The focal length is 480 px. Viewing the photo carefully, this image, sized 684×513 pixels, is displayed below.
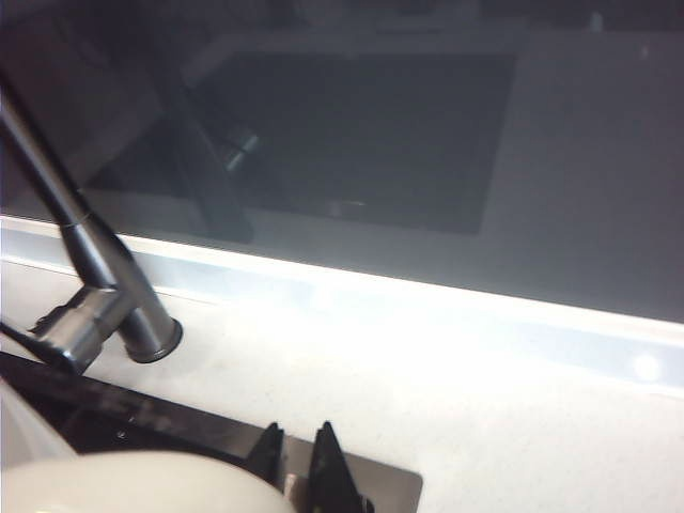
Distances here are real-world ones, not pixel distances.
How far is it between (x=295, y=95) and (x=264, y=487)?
9.66 inches

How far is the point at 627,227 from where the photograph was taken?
27.1 centimetres

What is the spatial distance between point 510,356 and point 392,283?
0.10 meters

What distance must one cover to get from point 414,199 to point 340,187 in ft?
0.17

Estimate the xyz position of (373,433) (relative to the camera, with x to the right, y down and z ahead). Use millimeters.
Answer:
(18, 125, 342)

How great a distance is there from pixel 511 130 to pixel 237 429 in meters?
0.27

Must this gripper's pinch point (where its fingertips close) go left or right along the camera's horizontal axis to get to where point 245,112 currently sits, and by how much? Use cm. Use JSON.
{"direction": "left", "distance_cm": 5.6}

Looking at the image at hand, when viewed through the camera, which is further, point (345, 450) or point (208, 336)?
point (208, 336)

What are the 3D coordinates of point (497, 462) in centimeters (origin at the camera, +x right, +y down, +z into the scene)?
(9.7, 13.4, 31.6)

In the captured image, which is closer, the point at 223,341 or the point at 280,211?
the point at 280,211

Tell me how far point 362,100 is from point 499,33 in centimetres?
7.9

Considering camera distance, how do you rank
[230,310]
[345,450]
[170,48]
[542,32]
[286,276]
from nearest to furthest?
[542,32]
[170,48]
[345,450]
[286,276]
[230,310]

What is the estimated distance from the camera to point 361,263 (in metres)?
0.37

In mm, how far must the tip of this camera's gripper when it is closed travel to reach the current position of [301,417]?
277

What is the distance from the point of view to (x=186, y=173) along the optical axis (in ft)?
1.20

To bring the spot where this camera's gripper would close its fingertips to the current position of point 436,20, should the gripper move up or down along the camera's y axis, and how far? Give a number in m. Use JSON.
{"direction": "up", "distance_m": 0.147}

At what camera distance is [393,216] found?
1.064 feet

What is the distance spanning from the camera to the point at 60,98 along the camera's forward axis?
35.2 centimetres

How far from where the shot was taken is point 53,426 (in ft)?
1.25

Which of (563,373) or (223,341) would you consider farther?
(223,341)

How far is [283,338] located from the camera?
415mm

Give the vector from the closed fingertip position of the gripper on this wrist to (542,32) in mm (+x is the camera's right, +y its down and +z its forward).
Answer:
(95, -136, 122)

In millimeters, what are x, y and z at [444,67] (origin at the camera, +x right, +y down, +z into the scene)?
(48, -94, 244)

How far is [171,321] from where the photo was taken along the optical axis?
1.367ft

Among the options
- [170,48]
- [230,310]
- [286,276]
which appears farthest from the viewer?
[230,310]

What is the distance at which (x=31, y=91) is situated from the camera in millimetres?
356

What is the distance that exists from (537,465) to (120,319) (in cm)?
30.6
